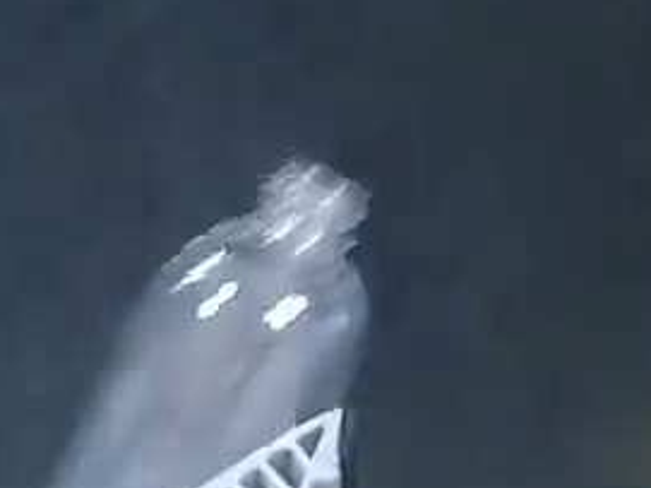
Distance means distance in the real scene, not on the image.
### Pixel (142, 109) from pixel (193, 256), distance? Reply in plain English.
1.4 inches or so.

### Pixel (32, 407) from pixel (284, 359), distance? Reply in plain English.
2.3 inches or so.

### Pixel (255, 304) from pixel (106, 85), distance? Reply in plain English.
2.4 inches or so.

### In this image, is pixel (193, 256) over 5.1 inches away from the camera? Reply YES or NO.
YES.

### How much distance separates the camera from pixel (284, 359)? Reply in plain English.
About 9.4 inches.

